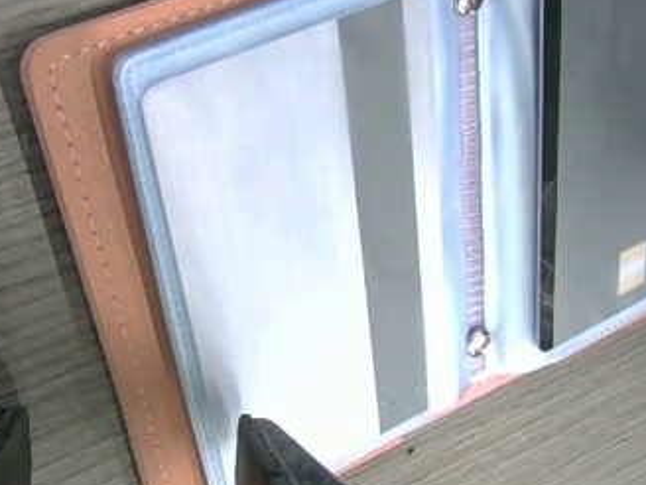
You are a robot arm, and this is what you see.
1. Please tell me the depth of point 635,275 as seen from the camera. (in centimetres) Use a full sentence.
The camera is separated from point 635,275 by 20.8 centimetres.
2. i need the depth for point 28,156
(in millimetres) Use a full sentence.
Seen from the camera, point 28,156 lies at a depth of 128 millimetres.
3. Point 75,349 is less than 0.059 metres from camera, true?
No
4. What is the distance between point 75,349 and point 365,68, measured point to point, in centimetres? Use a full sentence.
From point 75,349 to point 365,68 it is 6.9 centimetres.
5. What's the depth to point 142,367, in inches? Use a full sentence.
Seen from the camera, point 142,367 lies at a depth of 5.8 inches.
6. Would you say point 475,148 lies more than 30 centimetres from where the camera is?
No
